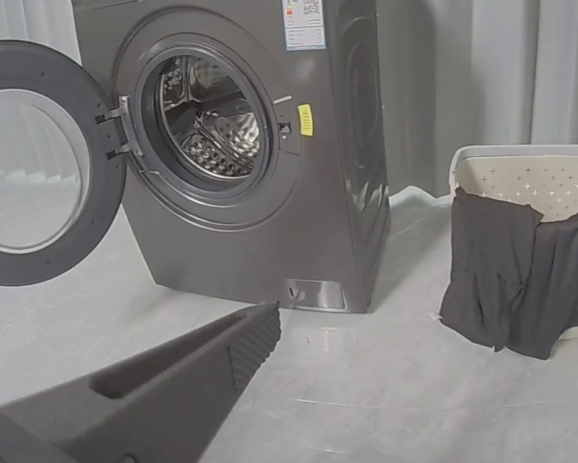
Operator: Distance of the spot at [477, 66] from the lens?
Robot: Approx. 96.1 cm
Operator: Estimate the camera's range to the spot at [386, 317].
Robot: Approx. 86.9 cm
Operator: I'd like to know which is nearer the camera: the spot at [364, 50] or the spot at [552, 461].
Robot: The spot at [552, 461]
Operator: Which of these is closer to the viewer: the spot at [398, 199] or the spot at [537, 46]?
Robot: The spot at [537, 46]
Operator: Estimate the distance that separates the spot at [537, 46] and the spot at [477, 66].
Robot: Approx. 20.1 cm
